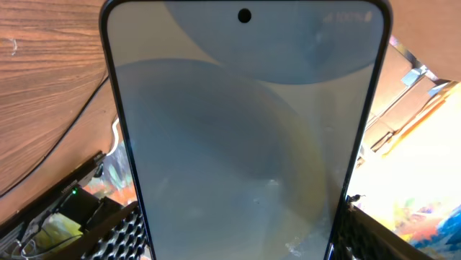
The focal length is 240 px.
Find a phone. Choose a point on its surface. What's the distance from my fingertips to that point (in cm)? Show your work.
Where the fingertips would meet: pixel (228, 213), depth ~ 9.5 cm
Phone: pixel (243, 76), depth ~ 6.8 cm
Ahead = object depth - fingertip depth = 6.8 - 9.5 = -2.7 cm
Right of the fingertips ~ 0.5 cm
Down from the fingertips ~ -4.9 cm
Straight-line distance = sqrt(ahead**2 + right**2 + down**2) = sqrt((-2.7)**2 + 0.5**2 + (-4.9)**2) = 5.6 cm
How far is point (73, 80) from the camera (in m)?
0.309
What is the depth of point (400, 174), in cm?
104.3
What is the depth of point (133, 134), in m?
0.077
